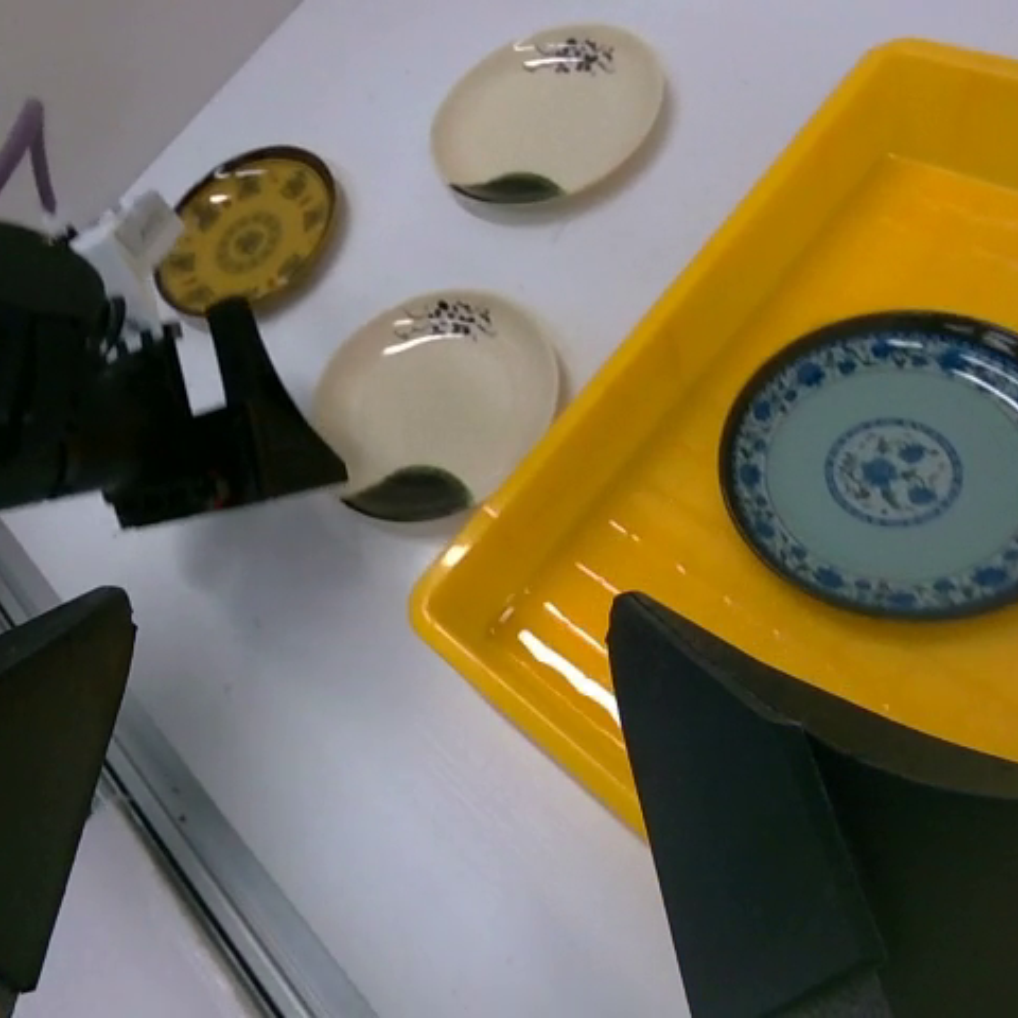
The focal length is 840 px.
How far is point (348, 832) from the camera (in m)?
0.408
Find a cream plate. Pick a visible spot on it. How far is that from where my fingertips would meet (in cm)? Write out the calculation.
Where the fingertips would meet: at (365, 610), depth: about 14.9 cm
Cream plate: at (560, 104), depth: about 54.2 cm
Forward = object depth - fingertip depth = 54.2 - 14.9 = 39.3 cm
Right of the fingertips: about 11.2 cm
Down from the fingertips: about -28.0 cm
Total distance = sqrt(forward^2 + right^2 + down^2) = sqrt(39.3^2 + 11.2^2 + (-28.0)^2) = 49.5 cm
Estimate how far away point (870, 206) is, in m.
0.433
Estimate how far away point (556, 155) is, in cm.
52.6
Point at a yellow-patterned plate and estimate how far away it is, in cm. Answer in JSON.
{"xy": [259, 217], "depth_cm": 61.1}
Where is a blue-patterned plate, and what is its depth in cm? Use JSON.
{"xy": [891, 450], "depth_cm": 37.6}
